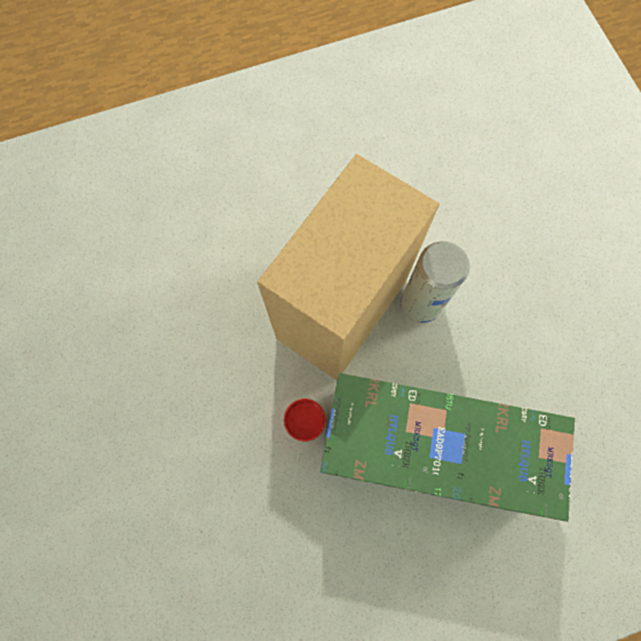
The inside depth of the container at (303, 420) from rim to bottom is 0.017 meters.
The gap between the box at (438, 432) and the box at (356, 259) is 0.013 meters.
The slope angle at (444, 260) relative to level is 0 degrees.
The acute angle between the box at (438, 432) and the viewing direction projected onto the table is 78 degrees.
